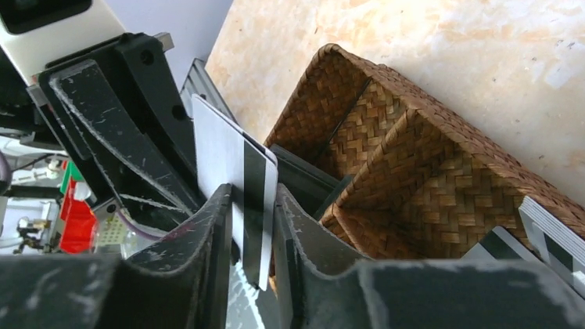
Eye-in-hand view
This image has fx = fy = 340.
How far does the woven basket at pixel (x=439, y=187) sit from the gripper fingertips?
Roughly 7.3 inches.
Fingertips to the white credit card, what's the distance?
Roughly 0.9 inches.
